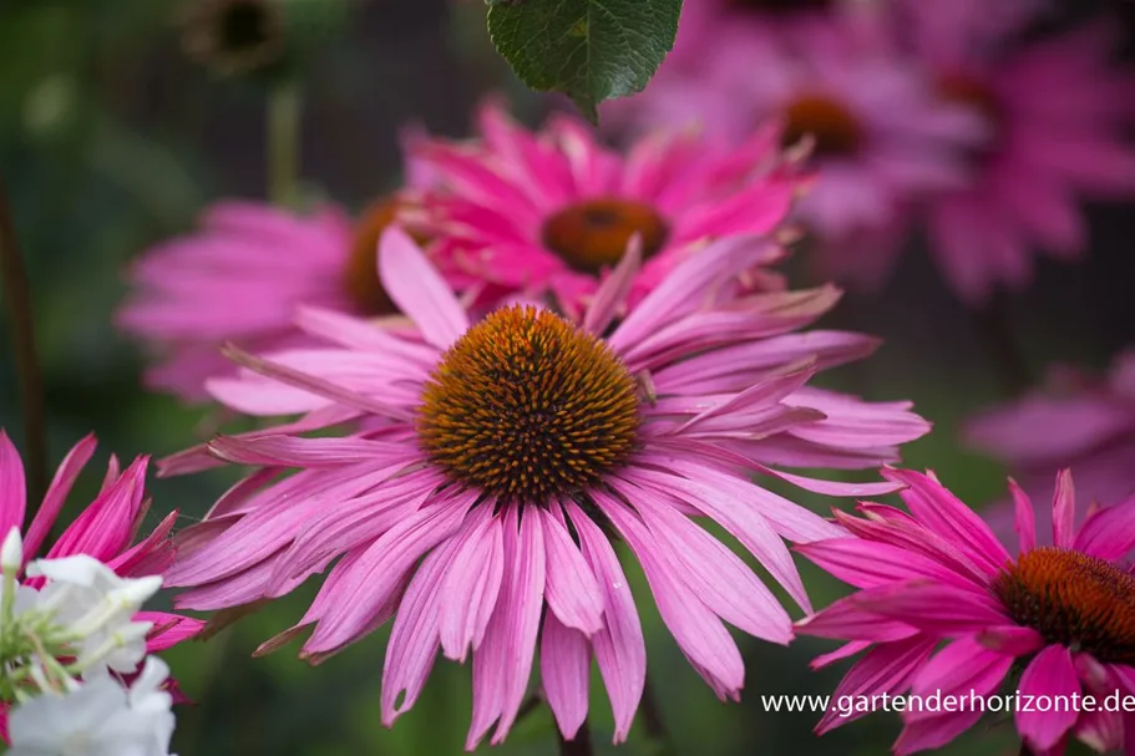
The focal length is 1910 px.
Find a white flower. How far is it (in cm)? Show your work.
Position in the image: (97, 608)
Opposite edges: (49, 559), (143, 655)
Apparent span = sqrt((143 - 49)^2 + (655 - 559)^2) = 134 px
Real span ≈ 1.7 cm
Depth = focal length * real span / apparent span = 1910 * 1.7 / 134 = 24.2 cm
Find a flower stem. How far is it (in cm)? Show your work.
Position in the image: (283, 143)
Opposite edges: (283, 206), (284, 79)
Apparent span = sqrt((284 - 283)^2 + (206 - 79)^2) = 127 px
Real span ≈ 3.1 cm
Depth = focal length * real span / apparent span = 1910 * 3.1 / 127 = 46.6 cm
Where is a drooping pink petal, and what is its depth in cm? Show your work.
Position in the image: (616, 628)
Opposite edges: (578, 508), (626, 737)
Apparent span = sqrt((626 - 578)^2 + (737 - 508)^2) = 234 px
Real span ≈ 3.2 cm
Depth = focal length * real span / apparent span = 1910 * 3.2 / 234 = 26.1 cm
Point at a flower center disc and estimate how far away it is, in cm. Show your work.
Position in the image: (527, 407)
Opposite edges: (420, 407), (637, 407)
Apparent span = 637 - 420 = 217 px
Real span ≈ 3.4 cm
Depth = focal length * real span / apparent span = 1910 * 3.4 / 217 = 29.9 cm
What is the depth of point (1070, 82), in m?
0.537
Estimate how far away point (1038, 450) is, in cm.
38.6
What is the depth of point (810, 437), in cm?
28.6
